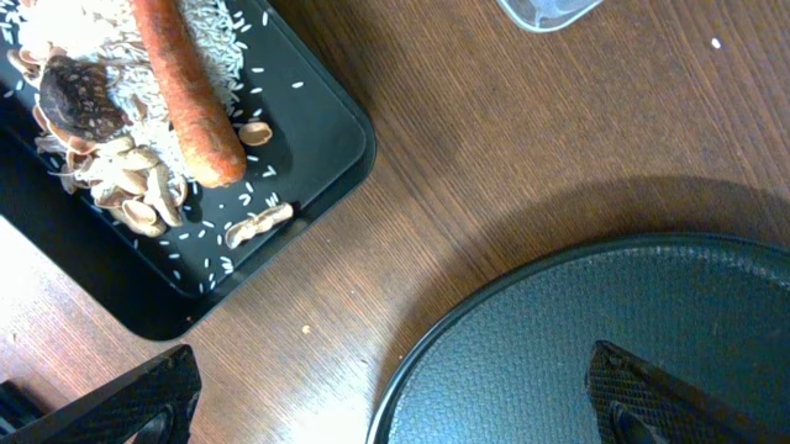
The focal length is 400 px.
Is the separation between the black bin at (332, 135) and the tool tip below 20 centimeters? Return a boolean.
true
